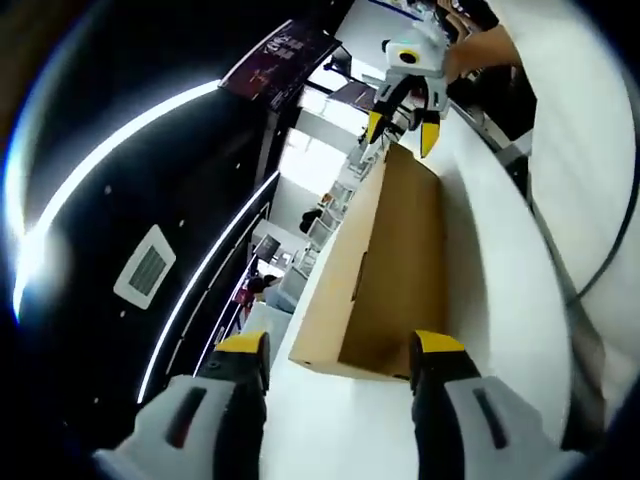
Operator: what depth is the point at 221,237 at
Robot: 401.8 centimetres
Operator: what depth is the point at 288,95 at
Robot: 76.9 centimetres
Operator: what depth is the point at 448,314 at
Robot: 16.5 centimetres
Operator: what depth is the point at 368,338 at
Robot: 12.4 centimetres
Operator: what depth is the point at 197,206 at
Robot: 283.6 centimetres
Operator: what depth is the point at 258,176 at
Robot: 470.4 centimetres
